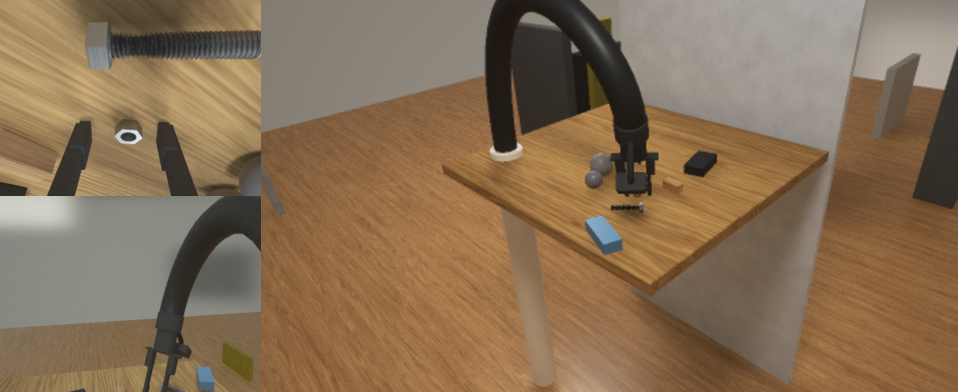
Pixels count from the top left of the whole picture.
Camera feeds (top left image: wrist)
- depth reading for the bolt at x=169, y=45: 87 millimeters
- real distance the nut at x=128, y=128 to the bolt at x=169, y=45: 66 millimeters
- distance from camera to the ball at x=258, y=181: 145 millimeters
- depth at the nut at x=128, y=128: 136 millimeters
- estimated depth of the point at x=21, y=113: 140 millimeters
